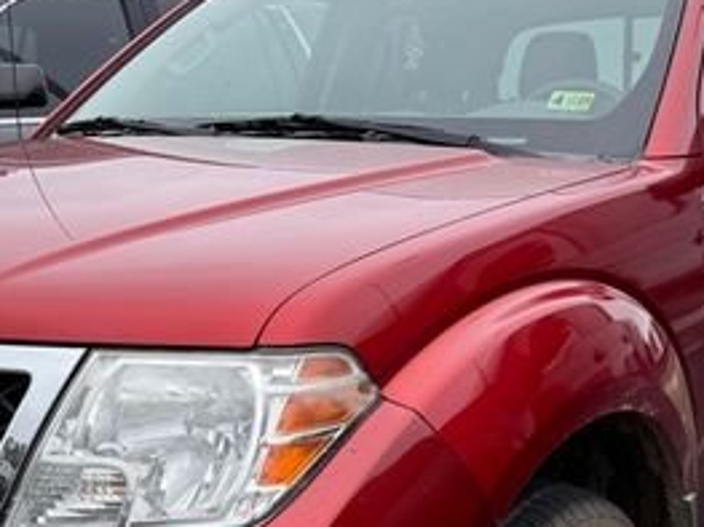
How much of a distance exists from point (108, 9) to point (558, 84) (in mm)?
3040

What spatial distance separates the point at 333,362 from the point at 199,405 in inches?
6.5

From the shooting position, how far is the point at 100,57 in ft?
17.2

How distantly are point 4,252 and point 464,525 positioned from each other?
691 mm

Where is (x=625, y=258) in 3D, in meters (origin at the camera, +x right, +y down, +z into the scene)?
(0.43, -0.01, 2.13)

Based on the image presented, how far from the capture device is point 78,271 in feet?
5.40

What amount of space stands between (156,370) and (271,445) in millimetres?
162

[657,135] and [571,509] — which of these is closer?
[571,509]

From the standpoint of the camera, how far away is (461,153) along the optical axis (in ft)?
7.89

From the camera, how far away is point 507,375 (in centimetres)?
172

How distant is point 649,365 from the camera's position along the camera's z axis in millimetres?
2086

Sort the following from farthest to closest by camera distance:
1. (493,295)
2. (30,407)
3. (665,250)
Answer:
1. (665,250)
2. (493,295)
3. (30,407)

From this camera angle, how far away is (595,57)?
8.82 ft

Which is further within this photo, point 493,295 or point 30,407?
point 493,295

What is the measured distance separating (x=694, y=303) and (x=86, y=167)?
110 centimetres

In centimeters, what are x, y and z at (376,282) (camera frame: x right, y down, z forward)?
(3, 2, 163)

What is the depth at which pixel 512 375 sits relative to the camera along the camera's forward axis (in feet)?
5.67

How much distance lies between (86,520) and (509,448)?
542 mm

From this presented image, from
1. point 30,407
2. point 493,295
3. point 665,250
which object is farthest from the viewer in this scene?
point 665,250

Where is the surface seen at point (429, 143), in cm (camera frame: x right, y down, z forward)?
(14, -22, 251)

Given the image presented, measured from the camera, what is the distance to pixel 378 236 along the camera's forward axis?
1.76 m

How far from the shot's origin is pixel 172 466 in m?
1.51

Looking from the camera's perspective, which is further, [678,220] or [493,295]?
[678,220]
